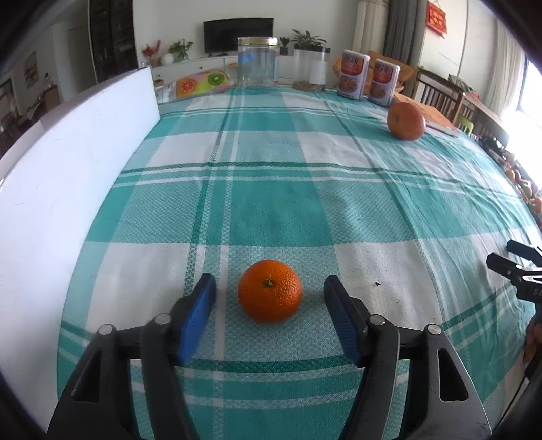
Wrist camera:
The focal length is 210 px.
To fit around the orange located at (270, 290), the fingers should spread 3.3 centimeters.
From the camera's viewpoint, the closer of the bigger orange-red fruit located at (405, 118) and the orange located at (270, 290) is the orange.
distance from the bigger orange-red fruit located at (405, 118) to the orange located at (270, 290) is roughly 32.2 centimeters
